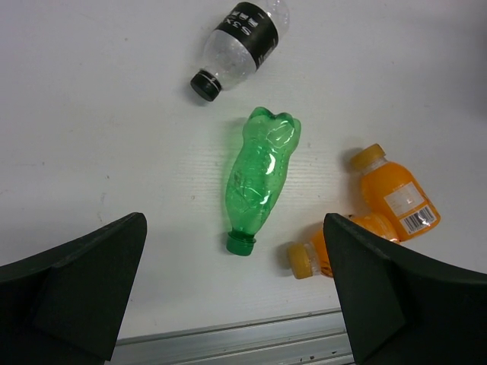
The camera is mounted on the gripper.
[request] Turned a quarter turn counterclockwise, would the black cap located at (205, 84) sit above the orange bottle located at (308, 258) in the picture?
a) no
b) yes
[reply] a
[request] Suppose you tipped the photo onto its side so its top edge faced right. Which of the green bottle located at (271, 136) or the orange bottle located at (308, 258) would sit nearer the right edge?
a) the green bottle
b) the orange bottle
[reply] a
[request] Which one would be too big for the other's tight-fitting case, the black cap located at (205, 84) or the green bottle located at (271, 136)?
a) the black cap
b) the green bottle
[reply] b
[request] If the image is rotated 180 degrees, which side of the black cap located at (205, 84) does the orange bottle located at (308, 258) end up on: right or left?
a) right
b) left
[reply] b
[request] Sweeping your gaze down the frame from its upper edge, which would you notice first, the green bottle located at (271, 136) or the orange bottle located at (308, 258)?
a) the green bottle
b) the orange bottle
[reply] a
